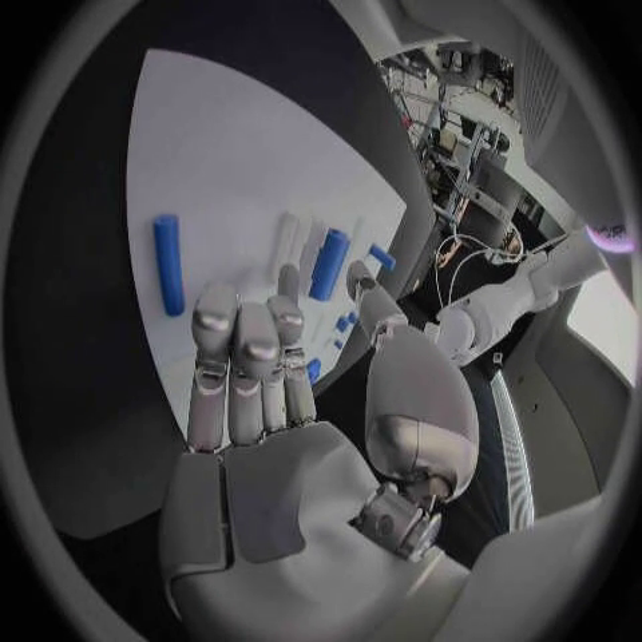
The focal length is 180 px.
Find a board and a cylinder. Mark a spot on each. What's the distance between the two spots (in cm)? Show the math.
Board: at (228, 149), depth ≈ 8.2 cm
Cylinder: at (327, 264), depth ≈ 17.6 cm
Difference in the image plane ≈ 7.5 cm
Depth difference = 17.6 - 8.2 = 9.4 cm
Straight-line distance = sqrt(difference in the image plane^2 + depth difference^2) = sqrt(7.5^2 + 9.4^2) = 12.0 cm
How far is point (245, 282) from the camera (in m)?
0.15
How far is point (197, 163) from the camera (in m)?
0.07
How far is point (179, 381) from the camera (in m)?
0.14
